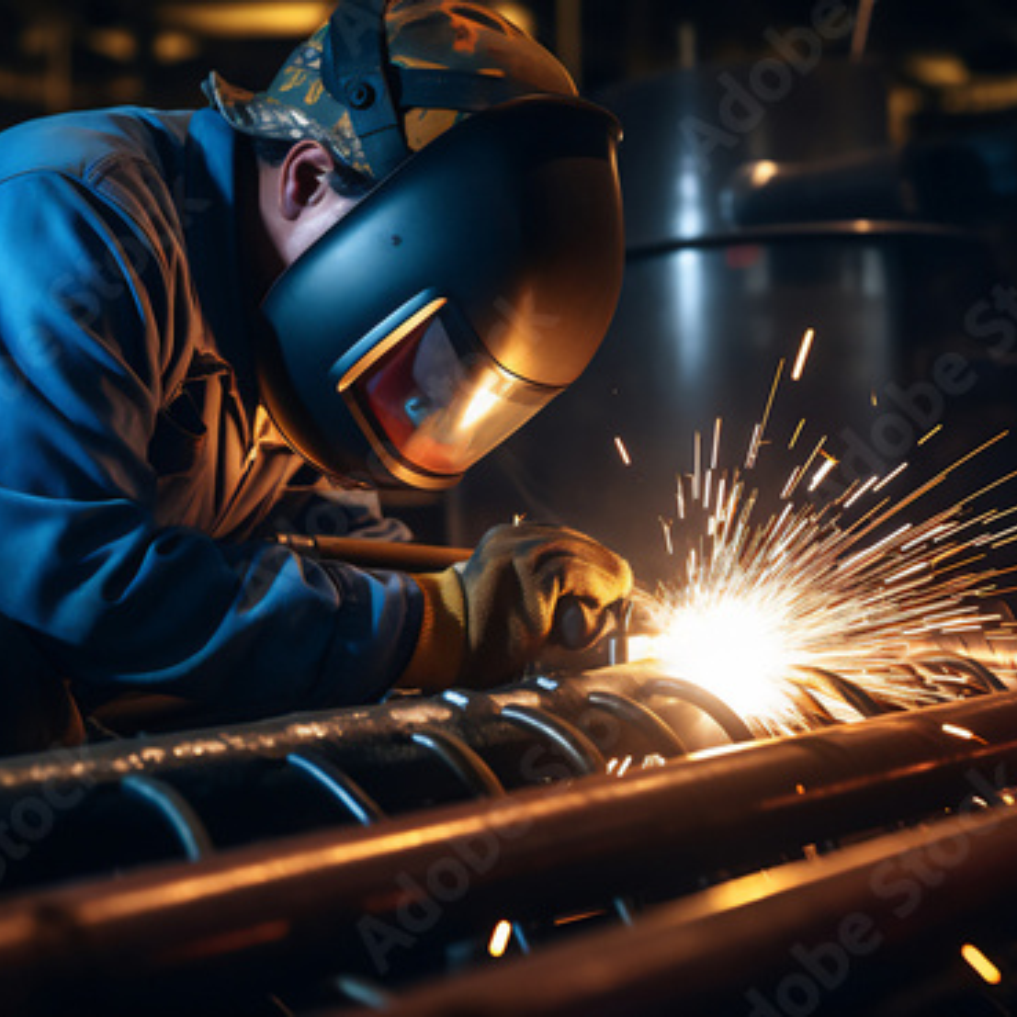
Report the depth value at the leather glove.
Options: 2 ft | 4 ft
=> 4 ft
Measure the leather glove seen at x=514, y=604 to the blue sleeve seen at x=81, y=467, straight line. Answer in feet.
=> 1 ft
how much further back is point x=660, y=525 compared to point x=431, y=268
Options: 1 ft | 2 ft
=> 2 ft
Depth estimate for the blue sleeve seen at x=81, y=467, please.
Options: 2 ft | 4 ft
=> 4 ft
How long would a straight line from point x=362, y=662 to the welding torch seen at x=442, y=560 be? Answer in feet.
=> 1 ft
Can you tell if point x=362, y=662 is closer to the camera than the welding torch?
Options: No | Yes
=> Yes
